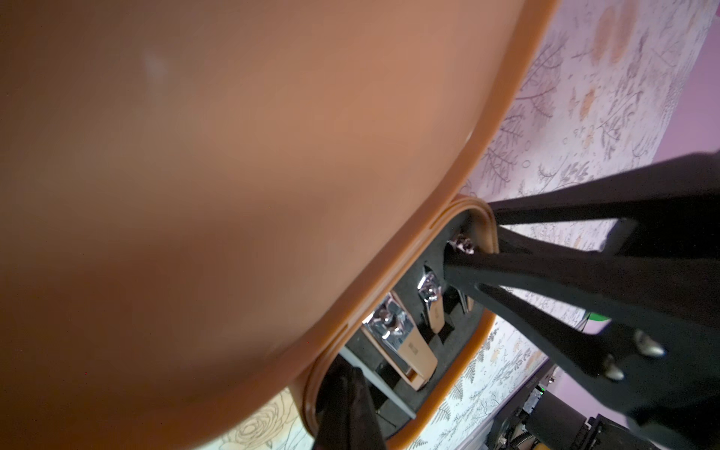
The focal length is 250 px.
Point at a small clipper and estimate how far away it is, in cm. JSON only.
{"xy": [388, 325], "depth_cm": 10.1}
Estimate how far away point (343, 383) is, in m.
0.08
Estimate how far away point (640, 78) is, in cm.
22.3
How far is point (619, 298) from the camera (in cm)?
7.3
